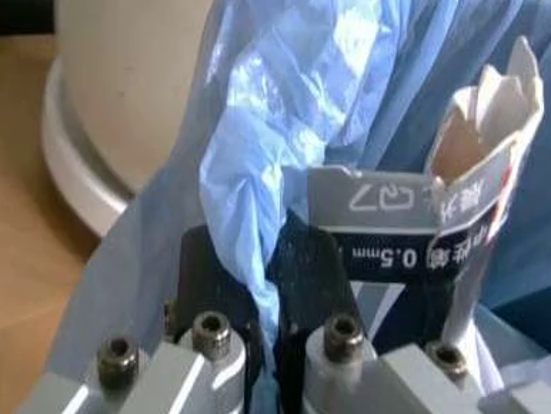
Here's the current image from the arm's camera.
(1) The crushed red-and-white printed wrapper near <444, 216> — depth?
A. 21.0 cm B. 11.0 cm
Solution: B
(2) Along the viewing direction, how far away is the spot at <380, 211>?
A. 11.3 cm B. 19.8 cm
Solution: A
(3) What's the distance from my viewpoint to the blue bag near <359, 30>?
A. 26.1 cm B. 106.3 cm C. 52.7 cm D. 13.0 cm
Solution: D
